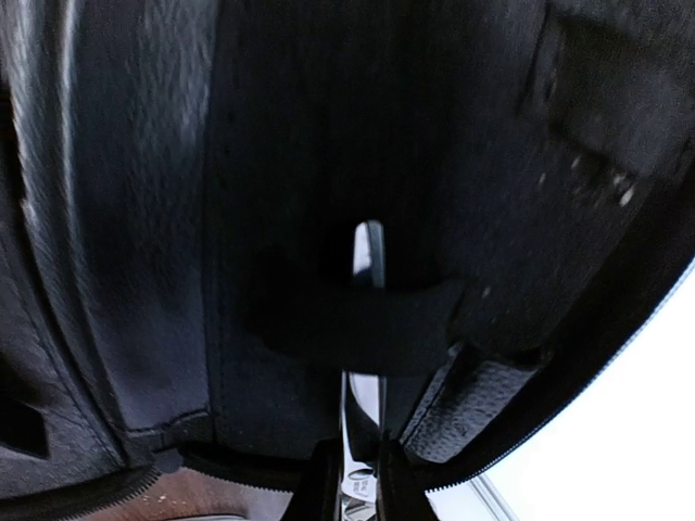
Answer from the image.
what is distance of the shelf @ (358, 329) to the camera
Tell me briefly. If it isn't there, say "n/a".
n/a

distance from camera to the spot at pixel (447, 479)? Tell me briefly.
About 10.1 cm.

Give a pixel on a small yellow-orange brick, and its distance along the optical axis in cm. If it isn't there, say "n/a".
n/a

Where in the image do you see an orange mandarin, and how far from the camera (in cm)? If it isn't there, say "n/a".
n/a

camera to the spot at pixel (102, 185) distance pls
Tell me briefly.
Its depth is about 4.3 cm.

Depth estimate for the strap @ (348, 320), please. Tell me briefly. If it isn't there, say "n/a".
It's 5.9 cm away.

